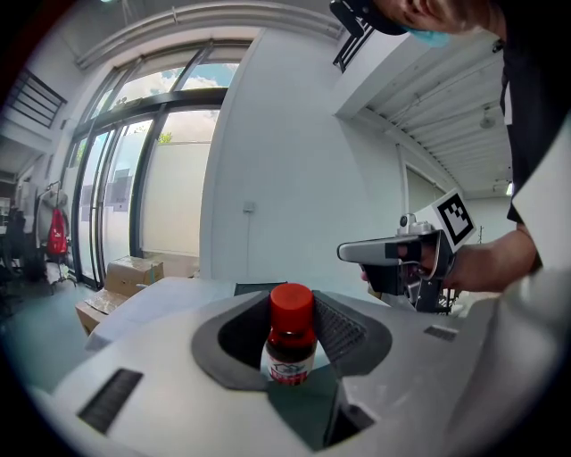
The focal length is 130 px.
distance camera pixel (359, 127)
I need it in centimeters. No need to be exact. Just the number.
131
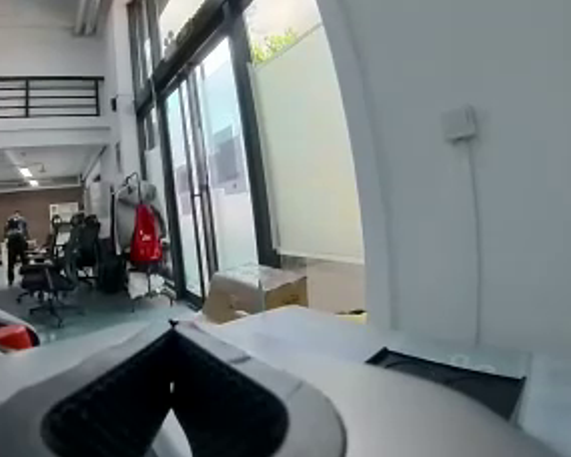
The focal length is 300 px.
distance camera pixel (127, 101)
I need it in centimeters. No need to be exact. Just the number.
373
